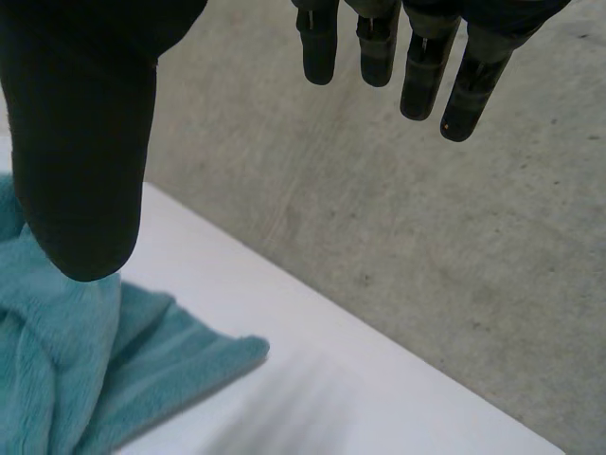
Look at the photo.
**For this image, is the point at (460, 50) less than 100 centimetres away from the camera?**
yes

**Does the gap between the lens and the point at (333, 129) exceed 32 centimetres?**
yes

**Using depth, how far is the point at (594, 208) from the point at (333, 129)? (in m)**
0.427 metres

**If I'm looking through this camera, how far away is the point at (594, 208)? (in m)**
0.547 metres

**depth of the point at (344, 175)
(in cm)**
69.0 centimetres

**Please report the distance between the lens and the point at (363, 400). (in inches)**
20.6 inches

